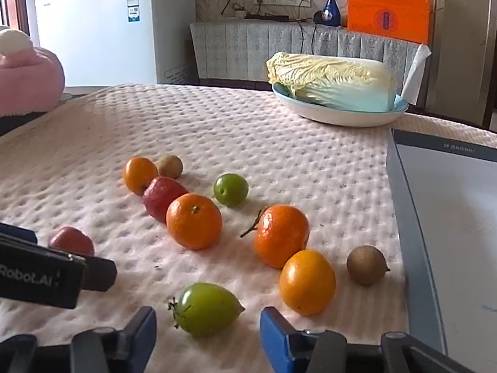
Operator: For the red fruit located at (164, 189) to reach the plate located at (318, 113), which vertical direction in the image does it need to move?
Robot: Up
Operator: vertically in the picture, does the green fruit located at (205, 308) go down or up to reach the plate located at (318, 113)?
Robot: Up
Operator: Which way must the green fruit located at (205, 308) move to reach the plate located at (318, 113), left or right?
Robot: Right
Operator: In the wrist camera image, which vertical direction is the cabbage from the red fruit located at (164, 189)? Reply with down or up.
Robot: Up
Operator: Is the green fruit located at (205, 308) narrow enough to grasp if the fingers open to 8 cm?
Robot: Yes
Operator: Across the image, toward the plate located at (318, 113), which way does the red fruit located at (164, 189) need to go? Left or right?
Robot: Right
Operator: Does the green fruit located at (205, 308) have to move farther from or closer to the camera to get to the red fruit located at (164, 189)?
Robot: Farther
